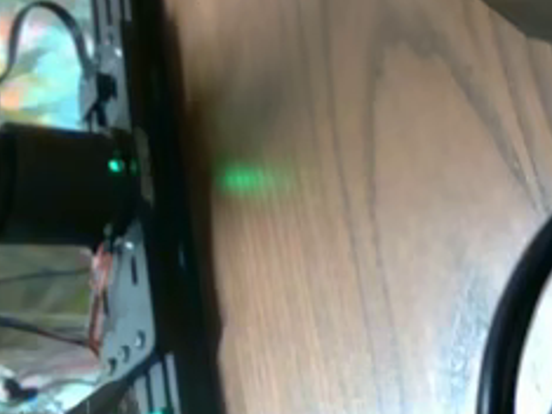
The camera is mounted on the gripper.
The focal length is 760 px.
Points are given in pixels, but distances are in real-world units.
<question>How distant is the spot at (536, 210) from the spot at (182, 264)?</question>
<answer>The actual distance between the spot at (182, 264) and the spot at (536, 210) is close to 21.6 cm.</answer>
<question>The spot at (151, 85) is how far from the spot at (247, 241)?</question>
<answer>distance from the spot at (247, 241) to the spot at (151, 85) is roughly 12.2 cm</answer>
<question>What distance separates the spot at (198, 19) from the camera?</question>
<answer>The depth of the spot at (198, 19) is 41.5 cm.</answer>
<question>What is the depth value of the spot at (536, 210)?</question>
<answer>The image puts the spot at (536, 210) at a depth of 21.6 cm.</answer>
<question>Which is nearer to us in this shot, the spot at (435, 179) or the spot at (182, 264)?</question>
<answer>Of the spot at (435, 179) and the spot at (182, 264), the one in front from the camera's view is the spot at (435, 179).</answer>
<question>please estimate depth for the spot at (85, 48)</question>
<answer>In camera coordinates, the spot at (85, 48) has a depth of 47.0 cm.</answer>
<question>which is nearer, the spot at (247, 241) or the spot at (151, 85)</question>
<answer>From the camera's viewpoint, the closer of the spot at (247, 241) and the spot at (151, 85) is the spot at (247, 241).</answer>
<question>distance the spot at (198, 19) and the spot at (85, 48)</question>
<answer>A string stretched from the spot at (198, 19) to the spot at (85, 48) would measure 9.1 cm.</answer>
